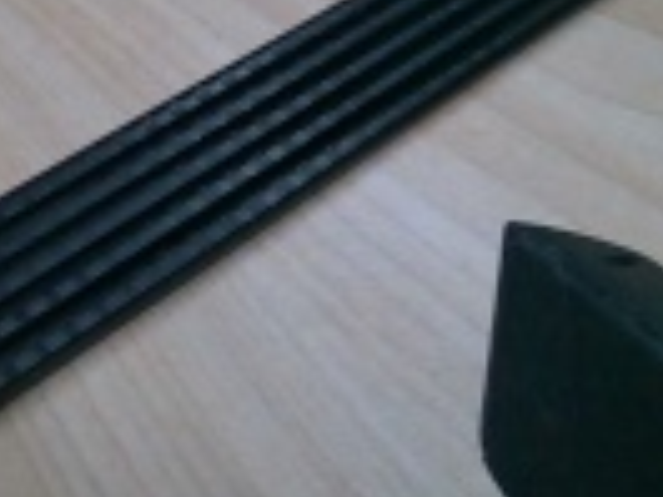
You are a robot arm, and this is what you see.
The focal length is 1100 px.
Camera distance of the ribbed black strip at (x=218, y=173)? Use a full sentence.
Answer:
The depth of the ribbed black strip at (x=218, y=173) is 16.0 cm.
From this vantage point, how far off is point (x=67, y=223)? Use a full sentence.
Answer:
In camera coordinates, point (x=67, y=223) has a depth of 15.3 cm.
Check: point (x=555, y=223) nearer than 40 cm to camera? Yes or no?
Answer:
yes
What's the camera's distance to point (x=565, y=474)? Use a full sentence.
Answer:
In camera coordinates, point (x=565, y=474) has a depth of 9.2 cm.
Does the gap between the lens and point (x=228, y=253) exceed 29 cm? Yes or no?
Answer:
no
